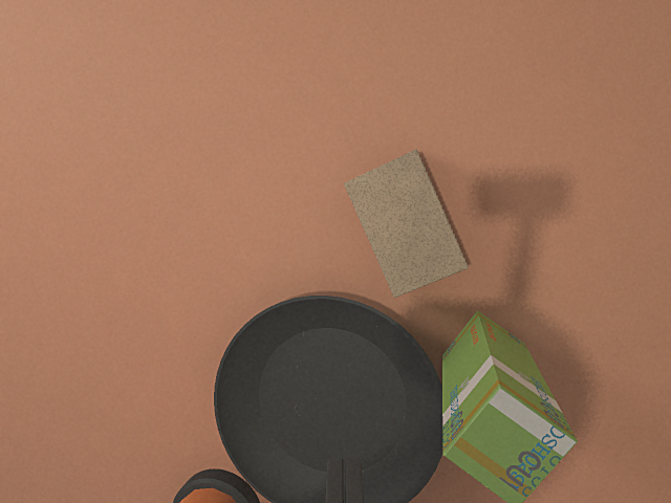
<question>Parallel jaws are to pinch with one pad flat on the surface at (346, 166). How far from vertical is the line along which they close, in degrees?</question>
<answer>0</answer>
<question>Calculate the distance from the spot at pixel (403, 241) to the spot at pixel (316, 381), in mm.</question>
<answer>161</answer>
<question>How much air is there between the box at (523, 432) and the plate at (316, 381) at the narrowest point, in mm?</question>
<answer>7</answer>
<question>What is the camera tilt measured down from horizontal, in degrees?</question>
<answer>76</answer>
